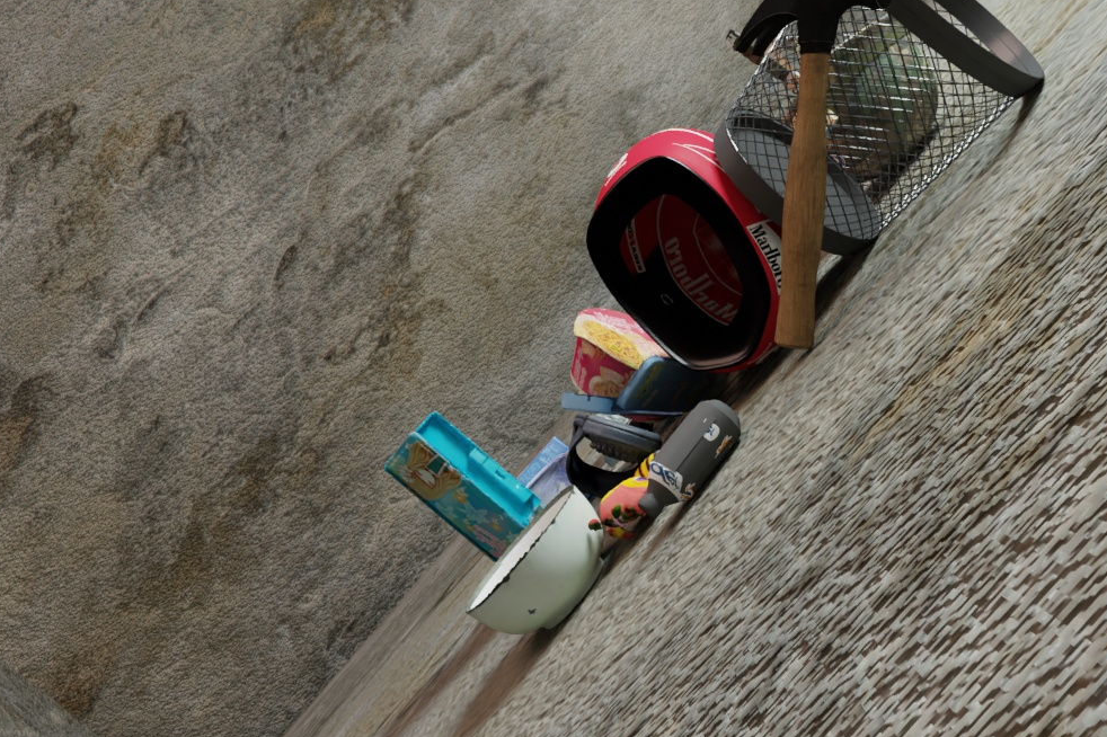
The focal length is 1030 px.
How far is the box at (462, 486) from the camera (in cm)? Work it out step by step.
Opposite edges: (407, 436), (521, 532)
Real size across the view ≈ 17.6 cm
Size in the image = √((521 - 407)² + (532 - 436)²) = 149 px
Distance = focal length · real size / size in the image = 1030 · 17.6 / 149 = 121.7 cm
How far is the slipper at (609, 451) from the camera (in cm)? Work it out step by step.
Opposite edges: (569, 447), (660, 447)
Real size across the view ≈ 9.6 cm
Size in the image = 660 - 569 = 91 px
Distance = focal length · real size / size in the image = 1030 · 9.6 / 91 = 108.7 cm
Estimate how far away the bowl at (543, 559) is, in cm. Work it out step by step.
Opposite edges: (596, 510), (488, 627)
Real size across the view ≈ 14.8 cm
Size in the image = √((596 - 488)² + (627 - 510)²) = 159 px
Distance = focal length · real size / size in the image = 1030 · 14.8 / 159 = 95.9 cm
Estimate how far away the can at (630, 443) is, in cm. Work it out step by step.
Opposite edges: (600, 421), (660, 445)
Real size across the view ≈ 8.1 cm
Size in the image = √((660 - 600)² + (445 - 421)²) = 65 px
Distance = focal length · real size / size in the image = 1030 · 8.1 / 65 = 128.4 cm
